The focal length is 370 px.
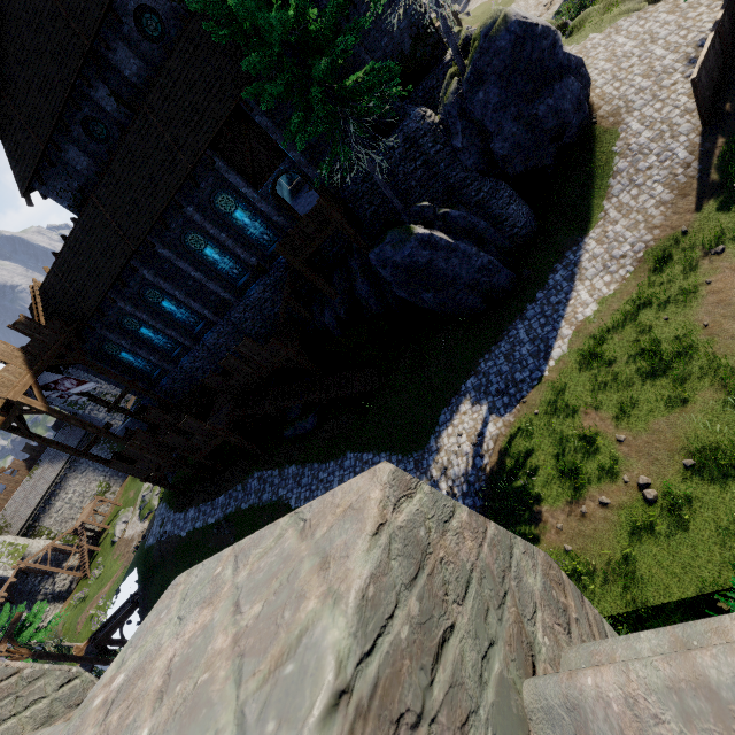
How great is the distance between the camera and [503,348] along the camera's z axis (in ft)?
54.4

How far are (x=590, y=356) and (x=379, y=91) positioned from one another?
12.2 metres

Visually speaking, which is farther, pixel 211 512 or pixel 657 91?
pixel 211 512

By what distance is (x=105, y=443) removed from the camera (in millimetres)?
51688

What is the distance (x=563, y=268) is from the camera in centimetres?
1656

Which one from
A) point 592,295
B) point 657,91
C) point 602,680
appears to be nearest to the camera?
point 602,680

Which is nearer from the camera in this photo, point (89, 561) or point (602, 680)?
point (602, 680)

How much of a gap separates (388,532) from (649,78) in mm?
23631

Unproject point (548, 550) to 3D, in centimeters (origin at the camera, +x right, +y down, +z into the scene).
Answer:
(546, 553, 1110)

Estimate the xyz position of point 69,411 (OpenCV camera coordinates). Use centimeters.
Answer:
(-4108, 609, 5066)

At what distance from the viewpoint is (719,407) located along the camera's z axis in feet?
32.2

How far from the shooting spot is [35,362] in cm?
2005

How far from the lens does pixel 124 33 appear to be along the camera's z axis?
17016 millimetres

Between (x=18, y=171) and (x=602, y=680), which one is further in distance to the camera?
(x=18, y=171)

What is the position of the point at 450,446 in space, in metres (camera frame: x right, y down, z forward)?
(3.57, 3.37, 15.75)

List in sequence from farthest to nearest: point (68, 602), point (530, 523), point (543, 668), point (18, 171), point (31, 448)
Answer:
point (31, 448) > point (68, 602) > point (18, 171) > point (530, 523) > point (543, 668)

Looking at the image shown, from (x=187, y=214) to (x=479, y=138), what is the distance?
1480 centimetres

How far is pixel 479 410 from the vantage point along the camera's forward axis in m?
15.7

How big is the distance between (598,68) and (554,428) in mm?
18505

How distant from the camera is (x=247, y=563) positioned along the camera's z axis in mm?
1283

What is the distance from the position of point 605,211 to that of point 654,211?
78.1 inches

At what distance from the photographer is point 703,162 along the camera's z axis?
1362 centimetres

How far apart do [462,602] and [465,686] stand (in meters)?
0.20
